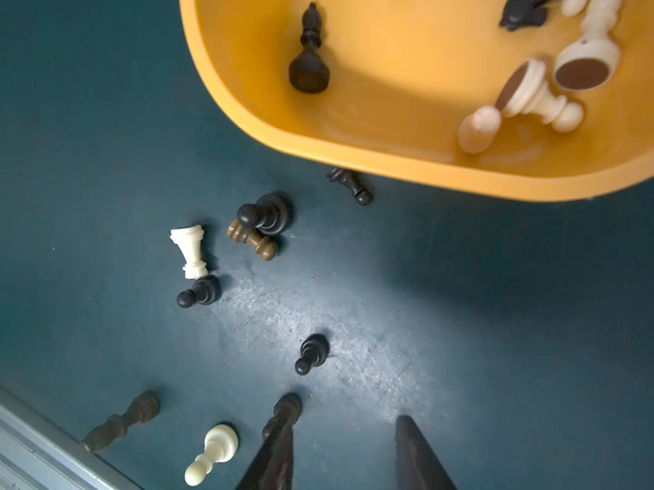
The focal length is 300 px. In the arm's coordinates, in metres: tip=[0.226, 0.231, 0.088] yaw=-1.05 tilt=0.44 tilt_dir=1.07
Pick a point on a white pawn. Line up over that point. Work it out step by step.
White pawn: at (222, 440)
Spot straight below the gripper: (368, 347)
Offset right in the image ≈ -0.091 m
Offset up in the image ≈ -0.063 m
Image right, in the arm's axes = (cos(yaw), sin(yaw)) = (cos(-1.05), sin(-1.05)) = (0.498, -0.867)
Image up, in the arm's axes = (-sin(yaw), cos(yaw)) = (0.867, 0.498)
Move = offset right × image right + offset up × image up = -0.091 × (0.498, -0.867) + (-0.063) × (0.867, 0.498) = (-0.100, 0.048) m
Goal = tip + move = (0.226, 0.231) + (-0.100, 0.048) = (0.126, 0.279) m
Length of the move = √((-0.100)² + 0.048²) = 0.111 m
Lined up already (within 0.02 m)? 0.111 ≥ 0.02, so no
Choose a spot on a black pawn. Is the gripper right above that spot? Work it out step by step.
Black pawn: at (315, 346)
Spot straight below the gripper: (368, 347)
Offset right in the image ≈ -0.029 m
Offset up in the image ≈ 0.000 m
Image right, in the arm's axes = (cos(yaw), sin(yaw)) = (cos(-1.05), sin(-1.05)) = (0.498, -0.867)
Image up, in the arm's axes = (-sin(yaw), cos(yaw)) = (0.867, 0.498)
Move = offset right × image right + offset up × image up = -0.029 × (0.498, -0.867) + 0.000 × (0.867, 0.498) = (-0.014, 0.025) m
Goal = tip + move = (0.226, 0.231) + (-0.014, 0.025) = (0.212, 0.256) m
Length of the move = √((-0.014)² + 0.025²) = 0.029 m
Lined up (within 0.02 m)? 0.029 ≥ 0.02, so no
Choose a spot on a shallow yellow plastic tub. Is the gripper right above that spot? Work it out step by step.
Shallow yellow plastic tub: at (423, 61)
Spot straight below the gripper: (368, 347)
Offset right in the image ≈ 0.026 m
Offset up in the image ≈ 0.137 m
Image right, in the arm's axes = (cos(yaw), sin(yaw)) = (cos(-1.05), sin(-1.05)) = (0.498, -0.867)
Image up, in the arm's axes = (-sin(yaw), cos(yaw)) = (0.867, 0.498)
Move = offset right × image right + offset up × image up = 0.026 × (0.498, -0.867) + 0.137 × (0.867, 0.498) = (0.132, 0.046) m
Goal = tip + move = (0.226, 0.231) + (0.132, 0.046) = (0.358, 0.277) m
Length of the move = √(0.132² + 0.046²) = 0.140 m
Lined up (within 0.02 m)? 0.140 ≥ 0.02, so no
